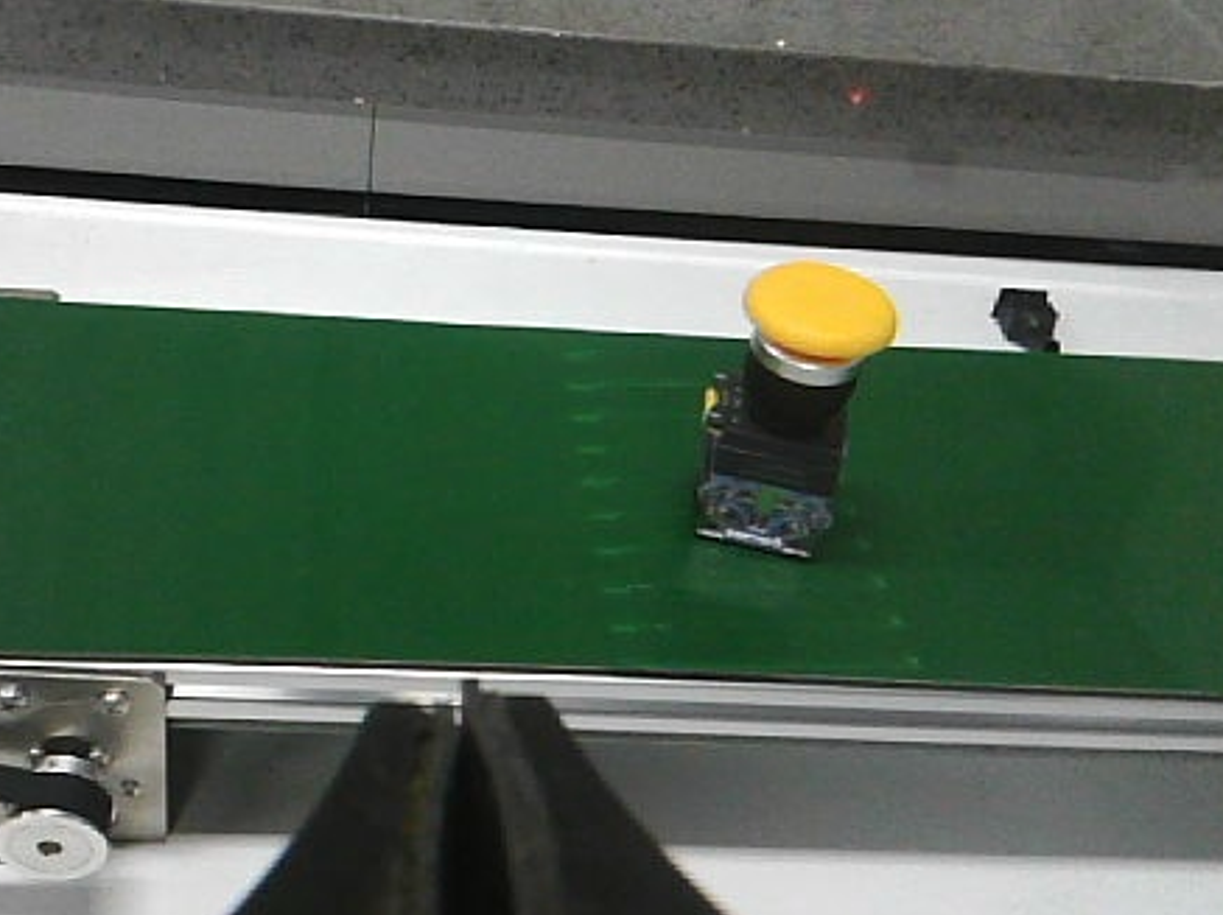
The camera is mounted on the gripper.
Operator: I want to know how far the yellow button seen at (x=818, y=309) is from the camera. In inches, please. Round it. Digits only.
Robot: 13
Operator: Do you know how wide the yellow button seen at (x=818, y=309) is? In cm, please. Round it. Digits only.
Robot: 4
